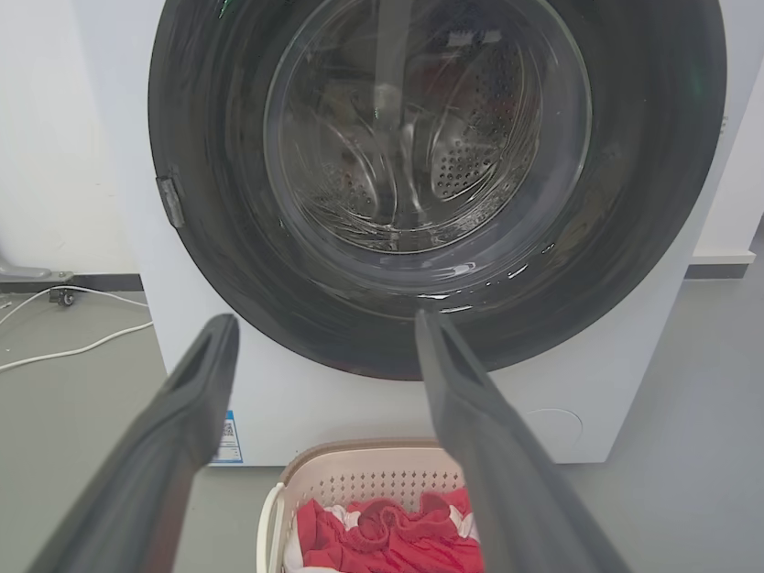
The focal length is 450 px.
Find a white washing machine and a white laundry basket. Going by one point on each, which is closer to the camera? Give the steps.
White washing machine: at (406, 145), depth ≈ 47.2 cm
White laundry basket: at (340, 473), depth ≈ 55.3 cm
Depths: 47.2 < 55.3
Closer: white washing machine
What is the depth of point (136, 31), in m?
0.378
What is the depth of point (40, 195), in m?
1.060
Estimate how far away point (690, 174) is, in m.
0.385
